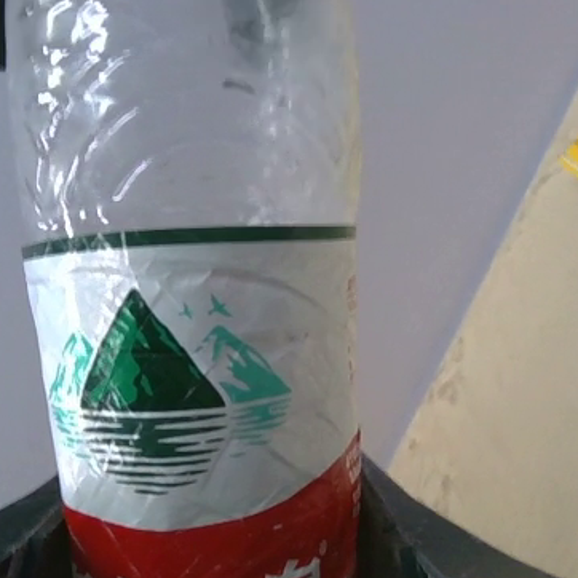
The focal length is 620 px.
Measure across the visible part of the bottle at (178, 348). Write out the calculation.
Actual span: about 4.7 cm
Opposite edges: (40, 351), (353, 346)
Span in the image = sqrt((353 - 40)^2 + (351 - 346)^2) = 313 px
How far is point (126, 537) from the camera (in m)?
0.09
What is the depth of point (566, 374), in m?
0.49
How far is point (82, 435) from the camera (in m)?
0.09
